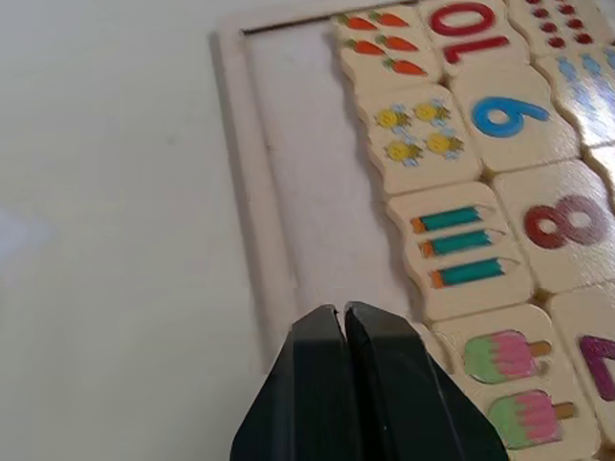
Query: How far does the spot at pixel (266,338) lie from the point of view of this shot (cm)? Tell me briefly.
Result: 12.7 centimetres from the camera.
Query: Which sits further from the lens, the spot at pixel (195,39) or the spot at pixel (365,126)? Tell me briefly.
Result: Looks like the spot at pixel (195,39).
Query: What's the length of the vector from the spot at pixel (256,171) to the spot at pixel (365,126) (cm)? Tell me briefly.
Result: Around 3.4 centimetres.
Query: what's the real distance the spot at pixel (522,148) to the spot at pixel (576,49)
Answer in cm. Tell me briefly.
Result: About 4.4 centimetres apart.
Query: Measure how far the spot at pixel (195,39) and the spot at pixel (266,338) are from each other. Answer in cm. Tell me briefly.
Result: Estimated: 11.0 centimetres.
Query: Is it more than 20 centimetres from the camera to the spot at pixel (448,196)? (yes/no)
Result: no
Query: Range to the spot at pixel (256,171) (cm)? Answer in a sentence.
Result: That's 15.2 centimetres.
